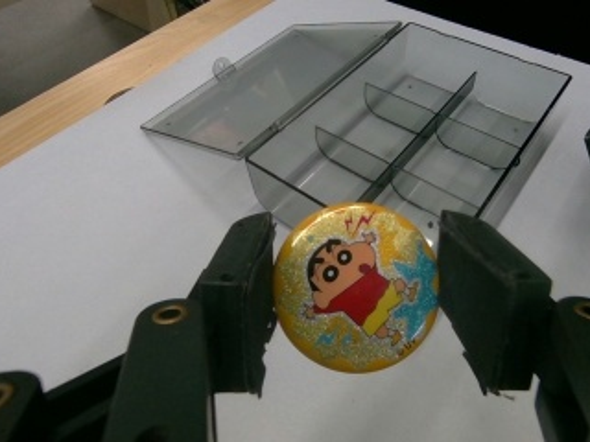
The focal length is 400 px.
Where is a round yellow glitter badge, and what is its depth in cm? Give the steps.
Position in the image: (354, 264)
Opposite edges: (355, 203), (355, 371)
Span in pixels = 371 - 203 = 168 px
True span ~ 3.7 cm
Distance from the camera = focal length * true span / span in pixels = 400 * 3.7 / 168 = 8.8 cm
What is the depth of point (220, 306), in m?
0.07
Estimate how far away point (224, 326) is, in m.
0.07
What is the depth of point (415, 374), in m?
0.20
